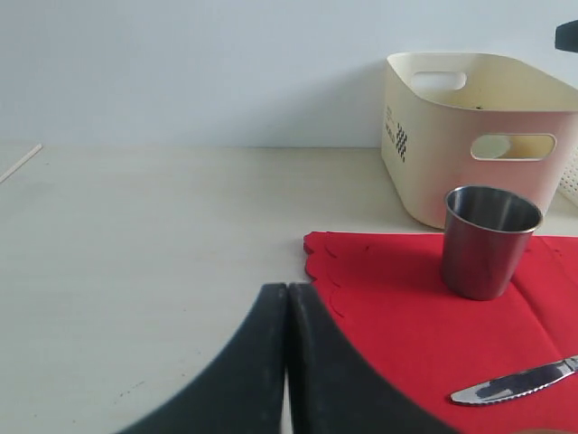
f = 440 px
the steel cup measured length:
10 centimetres.
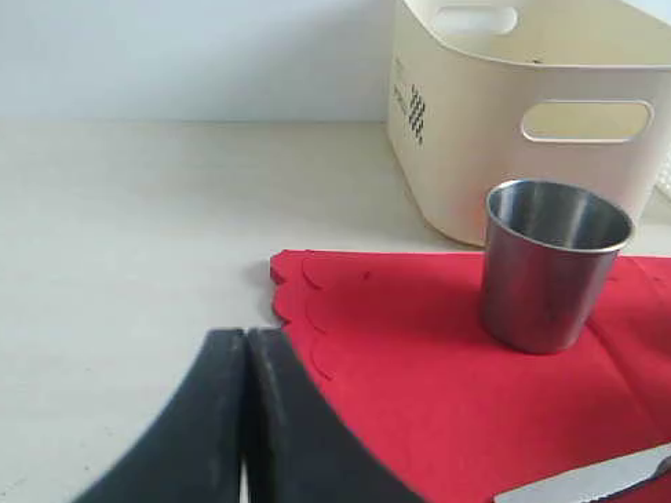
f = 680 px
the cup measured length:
10 centimetres.
